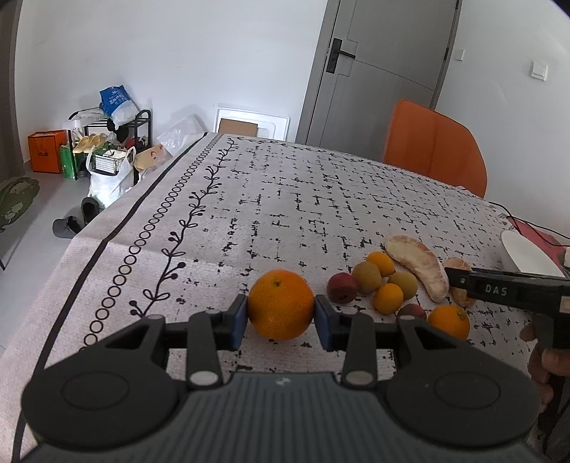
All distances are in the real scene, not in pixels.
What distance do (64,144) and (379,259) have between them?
2257 mm

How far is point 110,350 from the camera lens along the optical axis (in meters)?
0.062

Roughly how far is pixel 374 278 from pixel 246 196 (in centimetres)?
17.3

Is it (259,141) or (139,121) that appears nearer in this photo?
(259,141)

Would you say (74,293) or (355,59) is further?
(355,59)

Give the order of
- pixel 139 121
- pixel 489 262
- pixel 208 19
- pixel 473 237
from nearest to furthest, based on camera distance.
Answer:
pixel 489 262 < pixel 473 237 < pixel 208 19 < pixel 139 121

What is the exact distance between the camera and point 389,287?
0.649 ft

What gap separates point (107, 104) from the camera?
1.238m

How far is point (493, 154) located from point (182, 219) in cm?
142.9

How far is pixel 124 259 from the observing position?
0.189 meters

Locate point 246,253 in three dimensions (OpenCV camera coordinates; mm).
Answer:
(-31, 13, 225)

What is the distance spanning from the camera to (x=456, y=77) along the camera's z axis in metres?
1.194

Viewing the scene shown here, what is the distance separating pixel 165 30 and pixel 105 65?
0.523 metres

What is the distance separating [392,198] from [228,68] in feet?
4.938

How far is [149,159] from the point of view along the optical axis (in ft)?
4.809

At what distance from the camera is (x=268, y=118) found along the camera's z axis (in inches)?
61.96

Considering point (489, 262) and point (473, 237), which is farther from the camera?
point (473, 237)

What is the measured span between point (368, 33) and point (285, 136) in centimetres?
90.6

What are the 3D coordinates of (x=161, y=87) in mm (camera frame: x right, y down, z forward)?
(-814, -1006, 1427)

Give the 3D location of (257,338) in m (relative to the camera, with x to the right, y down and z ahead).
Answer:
(-0.017, 0.065, 0.163)

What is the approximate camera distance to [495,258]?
31.9 centimetres

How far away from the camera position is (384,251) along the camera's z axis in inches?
10.65

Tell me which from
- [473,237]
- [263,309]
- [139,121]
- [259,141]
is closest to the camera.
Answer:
[263,309]
